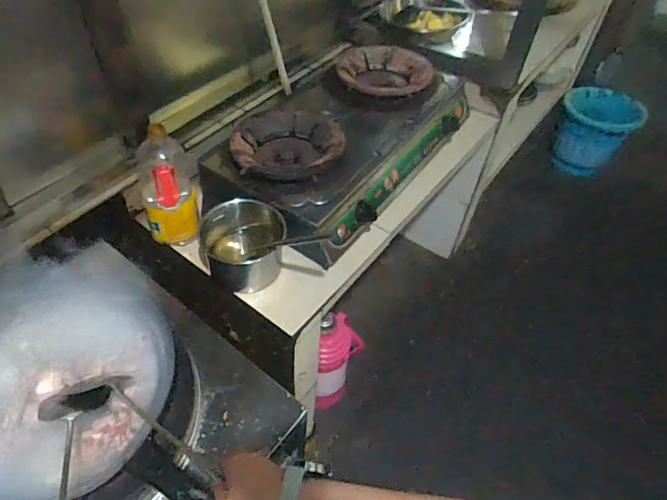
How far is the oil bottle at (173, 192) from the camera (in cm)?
95.7
